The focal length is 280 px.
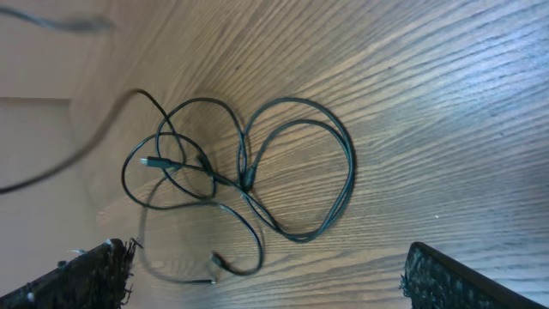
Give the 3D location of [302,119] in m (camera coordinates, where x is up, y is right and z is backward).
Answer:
(0.033, 0.030, -0.278)

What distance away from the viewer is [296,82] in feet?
0.908

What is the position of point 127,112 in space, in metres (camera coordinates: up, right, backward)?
(0.085, -0.306, -0.586)

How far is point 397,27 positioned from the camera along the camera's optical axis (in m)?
0.207

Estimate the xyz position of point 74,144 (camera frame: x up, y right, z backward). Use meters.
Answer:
(0.028, -0.662, -0.924)

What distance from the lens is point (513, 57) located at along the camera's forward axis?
0.166m

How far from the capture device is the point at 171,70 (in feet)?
1.433

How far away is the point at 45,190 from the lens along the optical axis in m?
0.845

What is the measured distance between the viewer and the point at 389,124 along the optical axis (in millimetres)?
221

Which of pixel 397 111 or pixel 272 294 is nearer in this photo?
pixel 397 111

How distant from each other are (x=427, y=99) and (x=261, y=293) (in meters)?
0.306

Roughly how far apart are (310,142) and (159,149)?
1.095 ft

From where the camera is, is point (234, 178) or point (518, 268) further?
point (234, 178)

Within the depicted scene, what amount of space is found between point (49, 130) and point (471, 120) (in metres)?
1.109

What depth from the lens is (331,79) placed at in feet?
0.821

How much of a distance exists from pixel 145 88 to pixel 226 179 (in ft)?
0.875

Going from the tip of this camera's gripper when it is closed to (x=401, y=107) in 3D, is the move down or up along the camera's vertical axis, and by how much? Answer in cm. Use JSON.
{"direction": "up", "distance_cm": 7.0}

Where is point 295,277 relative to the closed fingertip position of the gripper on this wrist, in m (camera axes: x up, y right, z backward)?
(-0.108, 0.027, -0.223)

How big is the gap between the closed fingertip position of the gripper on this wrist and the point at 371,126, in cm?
16.9

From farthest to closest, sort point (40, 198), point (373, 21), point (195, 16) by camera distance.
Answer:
1. point (40, 198)
2. point (195, 16)
3. point (373, 21)

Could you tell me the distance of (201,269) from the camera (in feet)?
1.528

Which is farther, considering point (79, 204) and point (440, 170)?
point (79, 204)

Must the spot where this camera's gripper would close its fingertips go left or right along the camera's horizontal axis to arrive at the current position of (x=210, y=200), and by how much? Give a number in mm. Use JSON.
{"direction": "left", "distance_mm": 91}

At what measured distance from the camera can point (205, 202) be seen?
0.424 metres

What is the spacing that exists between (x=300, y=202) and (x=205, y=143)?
0.176 m

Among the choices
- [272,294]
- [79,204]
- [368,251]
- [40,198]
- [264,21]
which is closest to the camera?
[368,251]

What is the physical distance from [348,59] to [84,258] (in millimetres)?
227
